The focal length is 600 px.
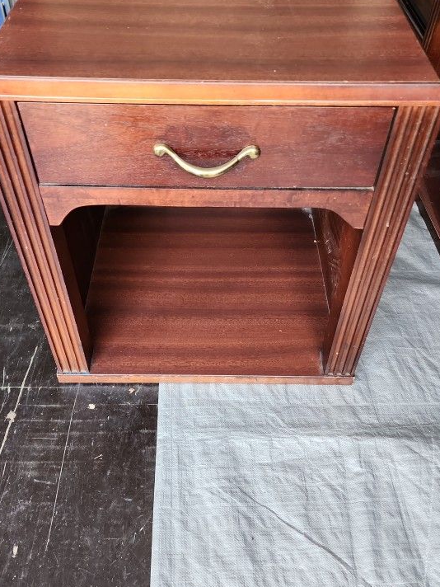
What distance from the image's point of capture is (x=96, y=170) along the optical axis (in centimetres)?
69

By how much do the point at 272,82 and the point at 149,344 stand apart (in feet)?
1.62

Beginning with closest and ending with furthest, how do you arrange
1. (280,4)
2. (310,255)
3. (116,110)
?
1. (116,110)
2. (280,4)
3. (310,255)

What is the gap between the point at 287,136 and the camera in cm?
66

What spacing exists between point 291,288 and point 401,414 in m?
0.28

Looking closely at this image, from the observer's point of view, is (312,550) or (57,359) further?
(57,359)

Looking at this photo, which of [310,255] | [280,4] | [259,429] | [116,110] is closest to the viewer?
[116,110]

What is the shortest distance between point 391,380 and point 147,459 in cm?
42

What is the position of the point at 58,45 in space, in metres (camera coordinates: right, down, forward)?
(-0.17, -0.27, 0.66)

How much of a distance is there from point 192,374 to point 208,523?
9.3 inches

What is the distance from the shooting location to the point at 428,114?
0.65 m

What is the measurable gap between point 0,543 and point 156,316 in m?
0.42

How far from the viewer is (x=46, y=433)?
90cm

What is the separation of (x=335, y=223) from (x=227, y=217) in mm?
235

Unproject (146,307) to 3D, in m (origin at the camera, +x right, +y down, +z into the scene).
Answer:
(-0.13, 0.02, 1.03)

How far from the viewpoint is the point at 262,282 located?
108cm

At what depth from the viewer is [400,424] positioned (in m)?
0.93

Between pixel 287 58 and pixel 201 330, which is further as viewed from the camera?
pixel 201 330

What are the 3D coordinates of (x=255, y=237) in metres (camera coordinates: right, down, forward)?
(0.07, -0.11, 1.16)

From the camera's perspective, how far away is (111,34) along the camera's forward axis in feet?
2.26

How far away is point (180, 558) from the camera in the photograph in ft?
2.52

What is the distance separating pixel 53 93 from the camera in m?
0.62

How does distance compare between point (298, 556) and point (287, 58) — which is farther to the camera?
point (298, 556)
